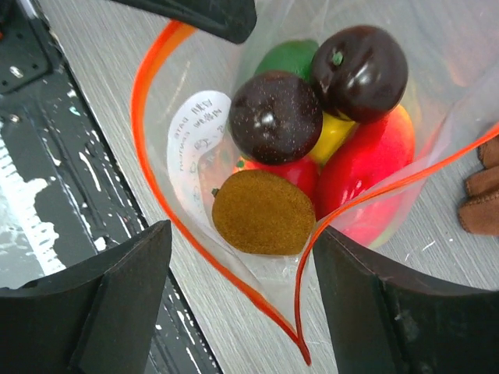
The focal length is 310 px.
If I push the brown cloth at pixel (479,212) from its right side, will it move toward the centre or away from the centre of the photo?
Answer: Toward the centre
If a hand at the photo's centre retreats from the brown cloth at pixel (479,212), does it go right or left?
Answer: Left
